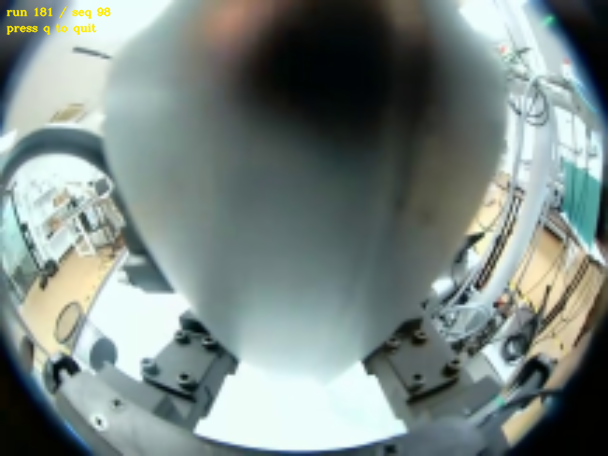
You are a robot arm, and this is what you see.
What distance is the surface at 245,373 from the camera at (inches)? 7
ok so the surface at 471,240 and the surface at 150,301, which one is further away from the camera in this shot surface at 471,240
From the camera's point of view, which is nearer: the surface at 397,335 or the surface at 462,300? surface at 397,335
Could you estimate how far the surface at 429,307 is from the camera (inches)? 29
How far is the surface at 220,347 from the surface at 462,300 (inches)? 42
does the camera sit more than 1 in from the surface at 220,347 yes
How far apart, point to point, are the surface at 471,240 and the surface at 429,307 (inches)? 16
